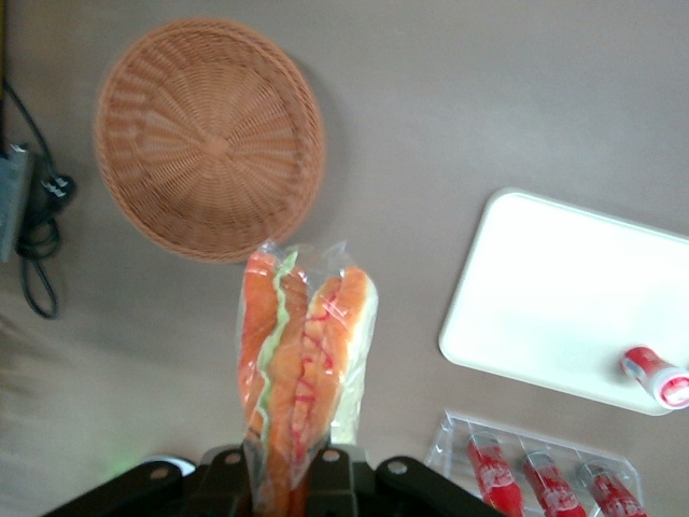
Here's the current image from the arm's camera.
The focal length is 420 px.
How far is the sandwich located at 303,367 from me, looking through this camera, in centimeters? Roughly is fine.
15cm or so.
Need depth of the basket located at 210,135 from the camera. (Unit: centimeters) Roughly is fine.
55cm or so.
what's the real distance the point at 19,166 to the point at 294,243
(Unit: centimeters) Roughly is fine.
The distance is about 35cm.
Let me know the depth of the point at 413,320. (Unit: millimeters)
620mm.
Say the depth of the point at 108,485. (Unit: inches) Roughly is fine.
About 4in from the camera.
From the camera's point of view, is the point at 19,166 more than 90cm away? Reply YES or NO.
NO.
